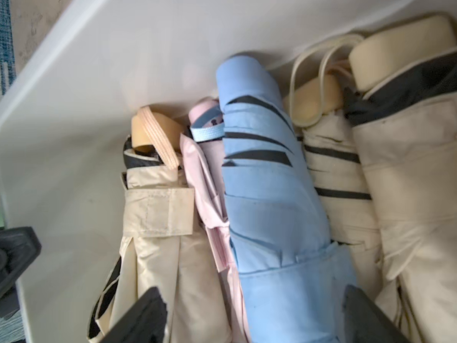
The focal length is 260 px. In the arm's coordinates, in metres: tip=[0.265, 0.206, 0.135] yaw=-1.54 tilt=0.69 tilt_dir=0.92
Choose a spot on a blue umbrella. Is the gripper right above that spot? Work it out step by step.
Blue umbrella: pixel (297, 272)
Spot straight below the gripper: (291, 270)
Error right in the image ≈ 0.001 m
Error up in the image ≈ -0.001 m
Image right, in the arm's axes = (cos(yaw), sin(yaw)) = (cos(-1.54), sin(-1.54)) = (0.031, -1.000)
Image up, in the arm's axes = (-sin(yaw), cos(yaw)) = (1.000, 0.031)
Move = error right × image right + error up × image up = 0.001 × (0.031, -1.000) + (-0.001) × (1.000, 0.031) = (-0.001, -0.001) m
Goal = tip + move = (0.265, 0.206) + (-0.001, -0.001) = (0.264, 0.205) m
Length of the move = √((-0.001)² + (-0.001)²) = 0.001 m
Lined up (within 0.02 m)? 0.001 < 0.02, so yes
